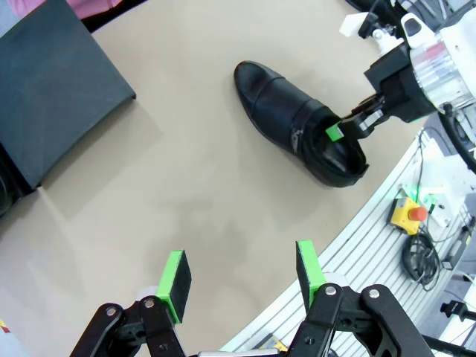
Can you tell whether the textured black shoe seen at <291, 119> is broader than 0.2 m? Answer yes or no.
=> No.
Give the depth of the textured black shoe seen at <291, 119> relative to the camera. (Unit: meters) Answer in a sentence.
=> The distance between the lens and the textured black shoe seen at <291, 119> is 0.401 m.
